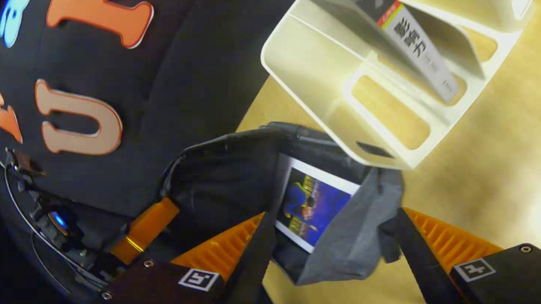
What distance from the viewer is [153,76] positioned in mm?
510

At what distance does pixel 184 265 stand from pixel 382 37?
9.16 inches

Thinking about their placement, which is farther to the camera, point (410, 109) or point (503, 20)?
point (410, 109)

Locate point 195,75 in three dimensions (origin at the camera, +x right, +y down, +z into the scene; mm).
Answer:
(-201, -212, 565)

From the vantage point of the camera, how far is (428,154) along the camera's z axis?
0.847ft

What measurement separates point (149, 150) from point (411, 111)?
672 millimetres

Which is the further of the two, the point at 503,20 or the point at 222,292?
the point at 503,20

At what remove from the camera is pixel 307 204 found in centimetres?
39.5

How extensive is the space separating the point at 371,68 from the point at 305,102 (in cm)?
18.1

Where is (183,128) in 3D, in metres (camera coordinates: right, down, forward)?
(-0.252, -0.067, 0.654)

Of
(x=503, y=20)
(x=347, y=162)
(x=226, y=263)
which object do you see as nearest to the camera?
(x=226, y=263)

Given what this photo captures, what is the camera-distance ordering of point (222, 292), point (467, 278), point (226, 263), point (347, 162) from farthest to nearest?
point (347, 162), point (226, 263), point (222, 292), point (467, 278)

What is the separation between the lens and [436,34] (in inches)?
7.11

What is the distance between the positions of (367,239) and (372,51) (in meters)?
0.336

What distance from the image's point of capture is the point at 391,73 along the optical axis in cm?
31.4

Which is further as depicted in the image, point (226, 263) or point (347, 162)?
point (347, 162)

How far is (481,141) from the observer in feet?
0.646

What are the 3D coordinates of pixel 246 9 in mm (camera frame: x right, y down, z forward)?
(-77, -369, 466)

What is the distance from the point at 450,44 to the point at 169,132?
67.0 centimetres

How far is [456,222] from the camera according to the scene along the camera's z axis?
21.2 cm

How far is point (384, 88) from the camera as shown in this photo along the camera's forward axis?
32.7 cm

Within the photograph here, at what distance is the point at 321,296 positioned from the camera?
38.2 cm

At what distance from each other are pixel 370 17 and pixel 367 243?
1.008 feet
